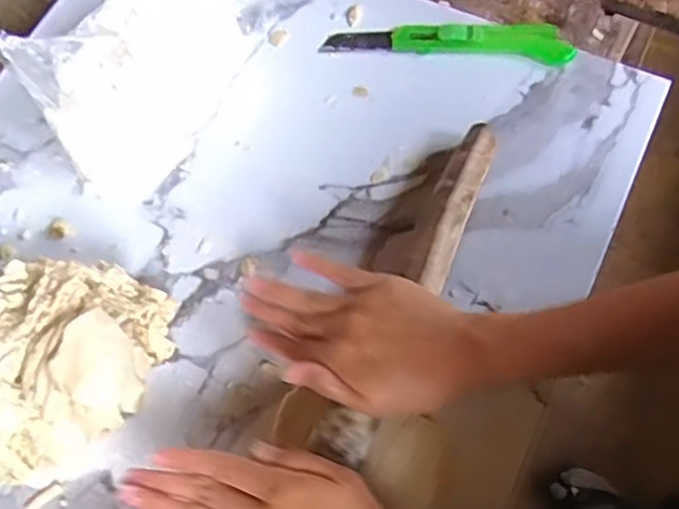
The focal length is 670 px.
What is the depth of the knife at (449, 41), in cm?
53.4
